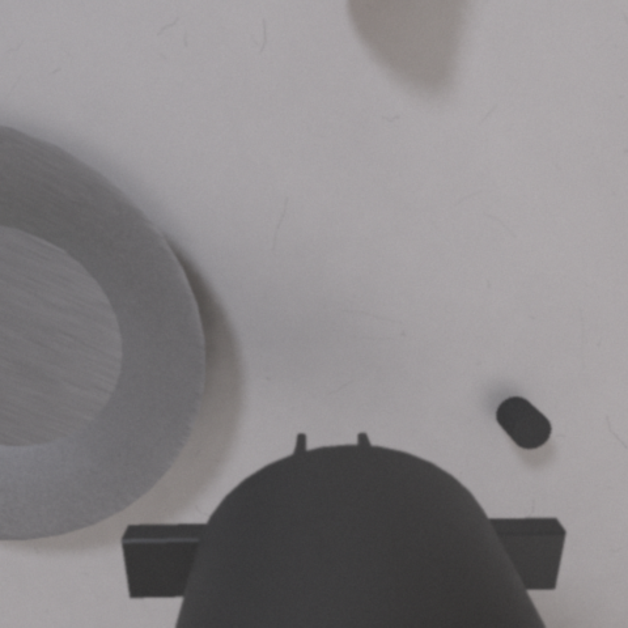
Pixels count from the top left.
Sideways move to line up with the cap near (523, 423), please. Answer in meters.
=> right by 0.085 meters
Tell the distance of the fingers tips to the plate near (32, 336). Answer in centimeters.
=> 13.0 centimeters
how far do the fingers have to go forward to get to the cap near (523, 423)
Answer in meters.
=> 0.027 meters
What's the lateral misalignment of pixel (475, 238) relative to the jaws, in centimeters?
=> right by 6.3 centimeters
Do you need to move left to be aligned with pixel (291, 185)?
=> yes
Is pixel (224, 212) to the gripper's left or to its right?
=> left
